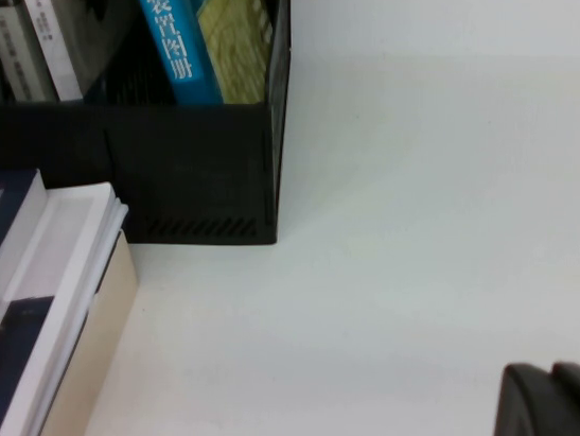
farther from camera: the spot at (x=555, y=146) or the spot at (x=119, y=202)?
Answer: Measured from the camera, the farther of the spot at (x=555, y=146) and the spot at (x=119, y=202) is the spot at (x=555, y=146).
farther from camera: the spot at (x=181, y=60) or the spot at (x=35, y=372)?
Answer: Measured from the camera, the farther of the spot at (x=181, y=60) and the spot at (x=35, y=372) is the spot at (x=181, y=60).
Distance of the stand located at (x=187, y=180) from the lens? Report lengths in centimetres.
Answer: The stand located at (x=187, y=180) appears at a camera distance of 34.6 centimetres.
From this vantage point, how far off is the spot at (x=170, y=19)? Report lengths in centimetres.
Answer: In this image, the depth of the spot at (x=170, y=19) is roughly 31.4 centimetres.
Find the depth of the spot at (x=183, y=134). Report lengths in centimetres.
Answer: Seen from the camera, the spot at (x=183, y=134) lies at a depth of 32.8 centimetres.
